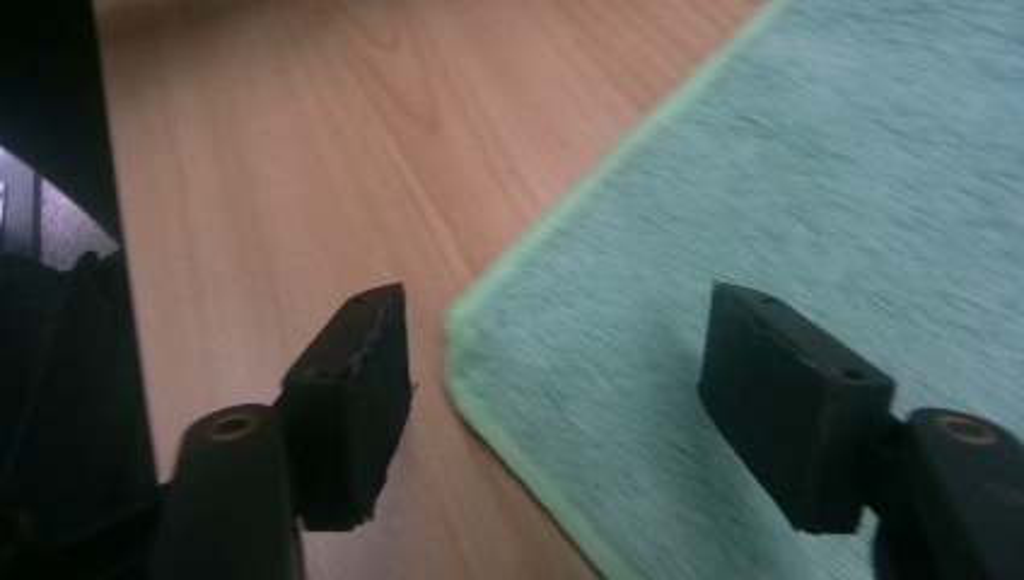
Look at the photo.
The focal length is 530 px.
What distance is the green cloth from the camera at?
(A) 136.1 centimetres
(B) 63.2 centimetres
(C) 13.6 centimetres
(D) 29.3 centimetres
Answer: (C) 13.6 centimetres
